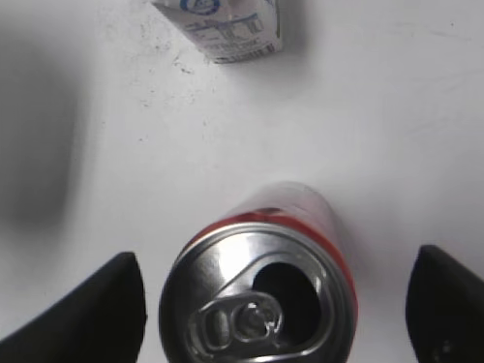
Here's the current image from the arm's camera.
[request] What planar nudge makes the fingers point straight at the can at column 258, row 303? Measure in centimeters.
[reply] Left: 0.5 cm, down: 0.6 cm.
